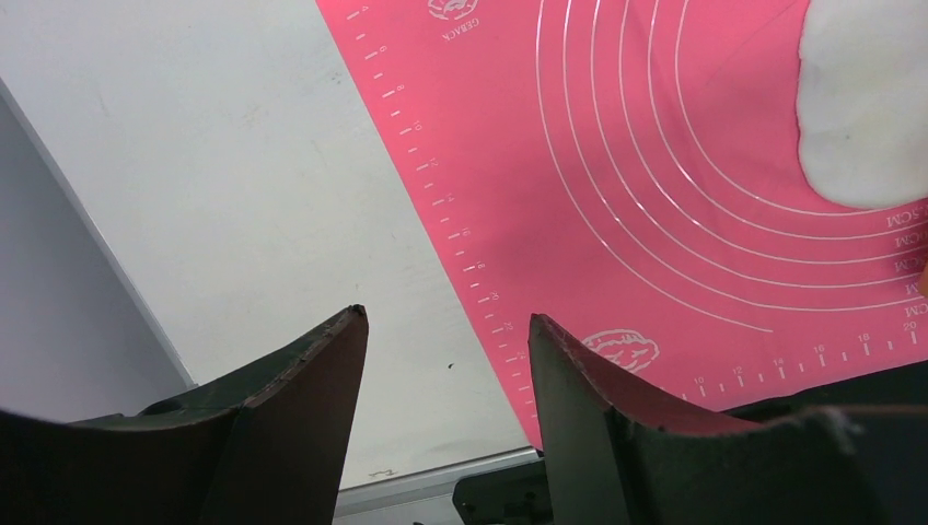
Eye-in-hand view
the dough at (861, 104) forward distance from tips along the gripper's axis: 9.7 cm
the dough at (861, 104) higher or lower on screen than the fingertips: higher
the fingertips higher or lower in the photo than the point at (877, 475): higher
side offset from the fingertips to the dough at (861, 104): 17.1 cm to the right
